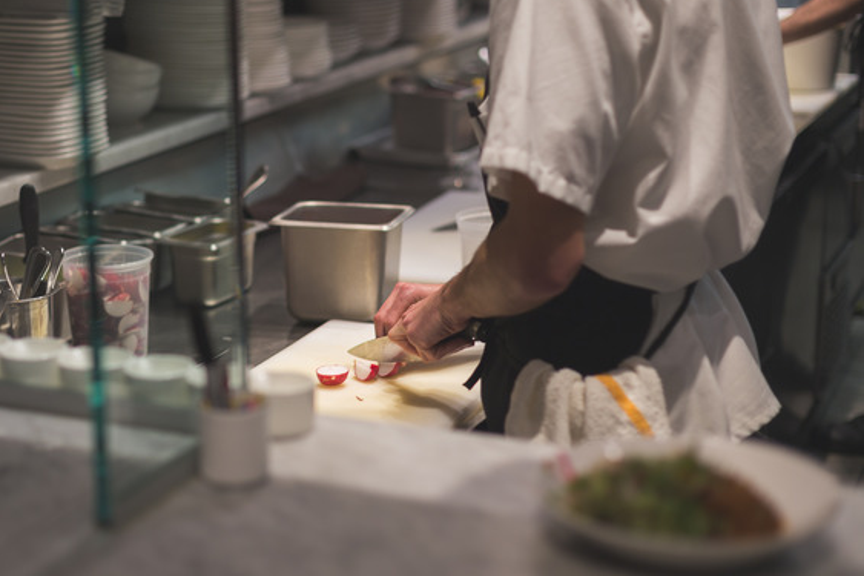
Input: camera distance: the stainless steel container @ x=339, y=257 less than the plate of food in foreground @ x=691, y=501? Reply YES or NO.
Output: NO.
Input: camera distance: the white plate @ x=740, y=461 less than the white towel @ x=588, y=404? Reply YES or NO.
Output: YES.
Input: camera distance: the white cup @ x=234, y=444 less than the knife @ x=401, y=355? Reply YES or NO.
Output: YES.
